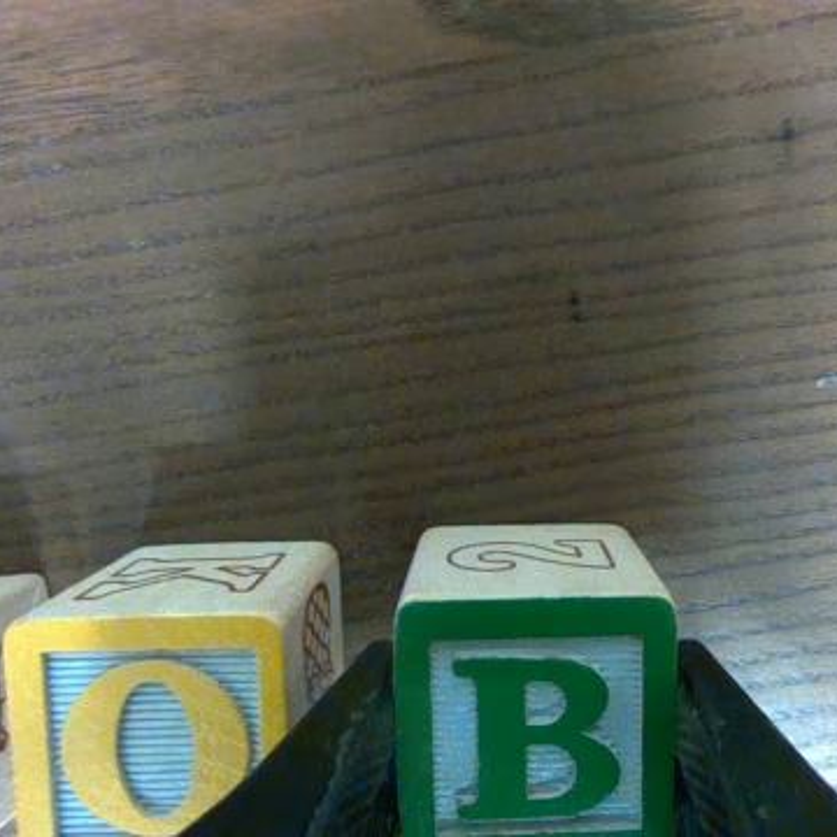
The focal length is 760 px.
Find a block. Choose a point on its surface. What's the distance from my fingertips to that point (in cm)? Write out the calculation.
Where the fingertips would meet: at (514, 686), depth: about 9.5 cm
Block: at (533, 628), depth: about 7.7 cm
Ahead = object depth - fingertip depth = 7.7 - 9.5 = -1.8 cm
Right of the fingertips: about 0.2 cm
Down from the fingertips: about -1.2 cm
Total distance = sqrt(ahead^2 + right^2 + down^2) = sqrt((-1.8)^2 + 0.2^2 + (-1.2)^2) = 2.2 cm
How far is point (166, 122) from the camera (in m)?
0.10
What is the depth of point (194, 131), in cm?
10.3
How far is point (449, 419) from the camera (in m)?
0.11
